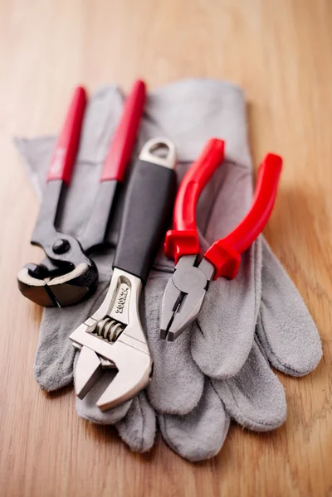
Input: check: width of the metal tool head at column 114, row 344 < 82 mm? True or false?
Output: True.
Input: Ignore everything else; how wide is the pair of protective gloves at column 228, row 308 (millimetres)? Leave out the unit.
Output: 159
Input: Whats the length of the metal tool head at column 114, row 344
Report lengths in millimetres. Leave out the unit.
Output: 85
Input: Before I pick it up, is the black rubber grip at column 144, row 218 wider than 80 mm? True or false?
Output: False.
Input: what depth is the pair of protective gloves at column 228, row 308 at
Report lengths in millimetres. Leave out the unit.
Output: 484
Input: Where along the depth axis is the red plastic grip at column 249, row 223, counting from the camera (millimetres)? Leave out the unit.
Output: 494
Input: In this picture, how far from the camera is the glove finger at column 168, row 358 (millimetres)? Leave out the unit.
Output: 462
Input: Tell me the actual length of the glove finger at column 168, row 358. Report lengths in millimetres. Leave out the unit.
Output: 88
